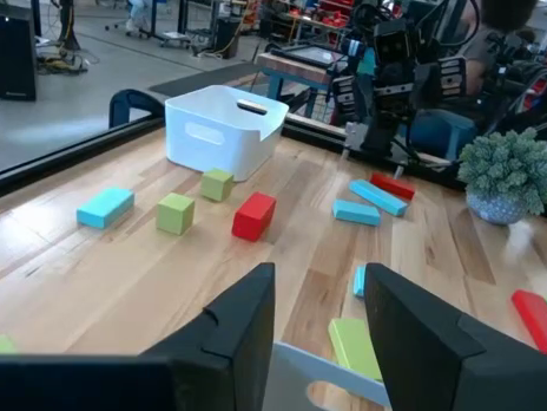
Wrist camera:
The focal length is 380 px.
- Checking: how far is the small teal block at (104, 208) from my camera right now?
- 378 millimeters
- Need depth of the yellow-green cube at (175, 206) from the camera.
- 387 millimeters
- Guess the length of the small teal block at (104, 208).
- 59 millimeters
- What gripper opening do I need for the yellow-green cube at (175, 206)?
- 34 millimeters
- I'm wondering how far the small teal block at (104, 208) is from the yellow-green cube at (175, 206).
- 69 millimeters
